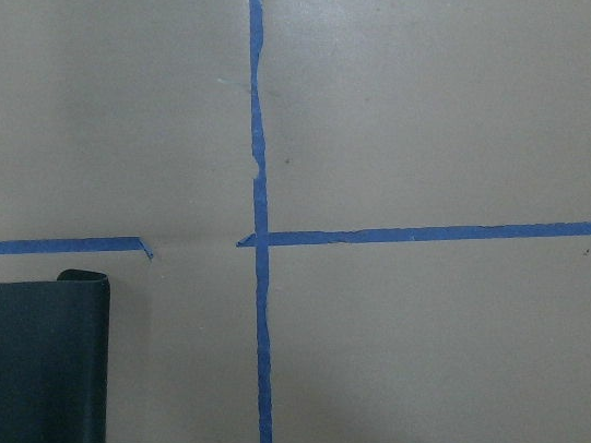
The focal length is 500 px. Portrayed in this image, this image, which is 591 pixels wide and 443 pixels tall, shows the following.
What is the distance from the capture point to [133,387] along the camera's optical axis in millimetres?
369

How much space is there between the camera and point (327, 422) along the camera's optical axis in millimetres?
379

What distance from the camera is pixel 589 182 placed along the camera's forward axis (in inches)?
15.13

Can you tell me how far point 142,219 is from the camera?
1.204ft

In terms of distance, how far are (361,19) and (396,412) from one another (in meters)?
0.293

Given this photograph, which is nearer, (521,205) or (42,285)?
(42,285)

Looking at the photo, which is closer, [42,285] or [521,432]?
[42,285]

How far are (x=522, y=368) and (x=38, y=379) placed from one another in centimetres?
35.5

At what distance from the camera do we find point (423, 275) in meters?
0.380

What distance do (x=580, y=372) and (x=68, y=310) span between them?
38.0 cm

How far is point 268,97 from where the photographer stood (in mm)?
370

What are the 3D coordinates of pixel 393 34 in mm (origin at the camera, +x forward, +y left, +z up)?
(373, -72, 137)

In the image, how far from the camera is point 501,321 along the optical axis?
0.384 meters

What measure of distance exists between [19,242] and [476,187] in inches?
13.36

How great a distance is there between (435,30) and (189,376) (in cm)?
31.4

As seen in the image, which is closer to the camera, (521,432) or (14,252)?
(14,252)

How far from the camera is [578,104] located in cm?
38.2

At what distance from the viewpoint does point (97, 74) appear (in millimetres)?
362

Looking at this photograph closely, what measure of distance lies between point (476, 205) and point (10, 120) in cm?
34.8

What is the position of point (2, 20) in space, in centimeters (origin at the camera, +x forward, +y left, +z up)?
(35.8, 21.3, 14.6)

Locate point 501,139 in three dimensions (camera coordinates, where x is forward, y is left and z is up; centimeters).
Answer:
(38.0, -15.3, 6.1)
